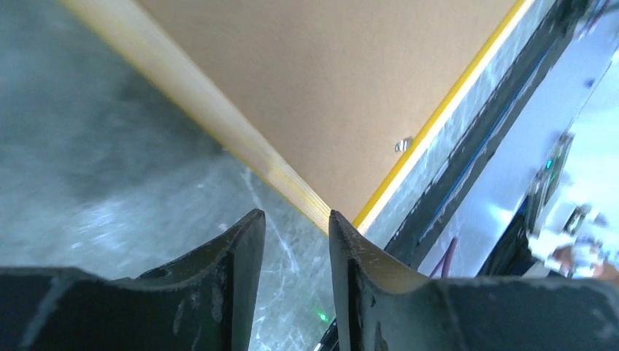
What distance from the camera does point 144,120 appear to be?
0.444 feet

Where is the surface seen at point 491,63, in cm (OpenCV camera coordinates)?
(20.3, -12.6, 34.6)

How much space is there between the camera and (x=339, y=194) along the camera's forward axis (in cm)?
23.5

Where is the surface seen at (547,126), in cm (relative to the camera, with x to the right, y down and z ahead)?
(49.5, -10.6, 64.4)

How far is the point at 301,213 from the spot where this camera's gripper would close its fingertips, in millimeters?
82

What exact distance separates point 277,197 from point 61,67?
13.0 cm

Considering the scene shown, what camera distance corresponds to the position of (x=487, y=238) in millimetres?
682

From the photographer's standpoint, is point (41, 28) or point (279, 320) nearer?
point (41, 28)

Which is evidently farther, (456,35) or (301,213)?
(456,35)

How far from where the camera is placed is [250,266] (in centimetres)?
11.5

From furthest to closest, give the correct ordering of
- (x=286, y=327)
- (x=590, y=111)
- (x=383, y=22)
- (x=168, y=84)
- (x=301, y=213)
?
(x=590, y=111) → (x=286, y=327) → (x=301, y=213) → (x=383, y=22) → (x=168, y=84)

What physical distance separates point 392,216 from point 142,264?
244 mm

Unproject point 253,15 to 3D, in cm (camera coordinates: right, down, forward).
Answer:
(-2.5, -7.4, 14.3)

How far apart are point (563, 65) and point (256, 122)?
608 millimetres

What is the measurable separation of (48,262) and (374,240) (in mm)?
267

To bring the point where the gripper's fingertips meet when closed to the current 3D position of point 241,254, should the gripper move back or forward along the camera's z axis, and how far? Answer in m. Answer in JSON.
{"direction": "back", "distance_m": 0.050}

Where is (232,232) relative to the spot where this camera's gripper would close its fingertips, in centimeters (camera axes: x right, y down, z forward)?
(-2.0, 0.2, -4.0)

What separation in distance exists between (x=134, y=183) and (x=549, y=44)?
1.783 feet

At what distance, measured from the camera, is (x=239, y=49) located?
0.144 metres

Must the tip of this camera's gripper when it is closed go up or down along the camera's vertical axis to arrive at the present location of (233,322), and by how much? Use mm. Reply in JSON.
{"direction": "down", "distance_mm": 23}

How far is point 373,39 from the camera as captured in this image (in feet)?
0.642

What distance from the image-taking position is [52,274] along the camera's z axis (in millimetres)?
34

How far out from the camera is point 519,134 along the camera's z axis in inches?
20.45

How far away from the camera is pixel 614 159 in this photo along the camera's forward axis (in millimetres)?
1124

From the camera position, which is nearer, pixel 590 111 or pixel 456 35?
pixel 456 35

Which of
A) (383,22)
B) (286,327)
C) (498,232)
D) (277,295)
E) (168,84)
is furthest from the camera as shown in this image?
(498,232)
